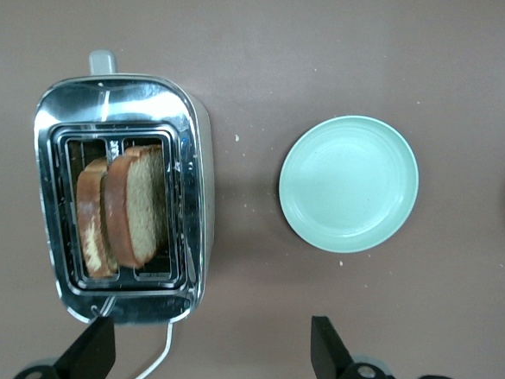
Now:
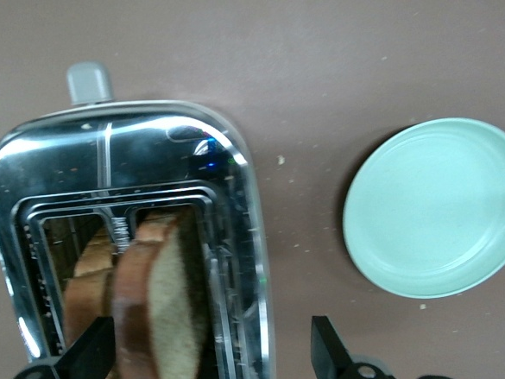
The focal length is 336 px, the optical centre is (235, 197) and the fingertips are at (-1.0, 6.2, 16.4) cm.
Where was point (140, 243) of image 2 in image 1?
[125, 155]
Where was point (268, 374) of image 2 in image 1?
[200, 258]
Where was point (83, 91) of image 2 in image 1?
[98, 67]
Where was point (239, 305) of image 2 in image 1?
[184, 206]
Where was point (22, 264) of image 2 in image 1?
[51, 167]
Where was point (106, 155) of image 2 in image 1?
[109, 102]
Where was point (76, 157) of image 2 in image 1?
[90, 101]
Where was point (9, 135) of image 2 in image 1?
[48, 90]
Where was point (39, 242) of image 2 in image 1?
[63, 153]
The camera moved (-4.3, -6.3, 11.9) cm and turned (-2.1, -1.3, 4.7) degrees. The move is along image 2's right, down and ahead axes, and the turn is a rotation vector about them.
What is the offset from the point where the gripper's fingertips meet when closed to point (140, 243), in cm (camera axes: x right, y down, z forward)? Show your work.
Match in image 1: (125, 155)
Lens distortion: small
Corrected for the turn = (125, 155) rotated by (2.1, 1.3, -4.7) degrees = (129, 152)
Shift in y = 152 - 243 = -91 px
Pixels from centre = 152 - 197 = -45 px
Depth = (focal length × move down - pixels from centre × move ahead) / shift = (336 × (-6.3) - (-45) × 11.9) / (-91) = (-2116.8 - (-535.5)) / (-91) = -1581.3 / (-91) = 17.4 cm
Right of the camera = (x - centre x) × depth / focal length = (140 - 235) × 17.4 / 336 = -4.9 cm
Down from the camera = (y - centre y) × depth / focal length = (243 - 197) × 17.4 / 336 = 2.4 cm
From the fingertips = (right, down, depth) - fingertips = (-4.9, 2.4, 17.4) - (-1.0, 6.2, 16.4) = (-3.9, -3.8, 1.0) cm
Between the fingers? no
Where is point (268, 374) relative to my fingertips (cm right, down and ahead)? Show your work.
Match in image 1: (200, 258)
Lens distortion: small
Corrected for the turn = (200, 258) rotated by (2.1, 1.3, -4.7) degrees = (212, 248)
Shift in y = 248 - 374 = -126 px
Pixels from centre = 248 - 197 = 51 px
Depth = (focal length × move down - pixels from centre × move ahead) / shift = (336 × (-6.3) - 51 × 11.9) / (-126) = (-2116.8 - 606.9) / (-126) = -2723.7 / (-126) = 21.6 cm
Right of the camera ≈ 2.2 cm
Down from the camera ≈ 11.5 cm
From the fingertips = (right, down, depth) - fingertips = (2.2, 11.5, 21.6) - (-1.0, 6.2, 16.4) = (3.2, 5.3, 5.2) cm
Between the fingers? no
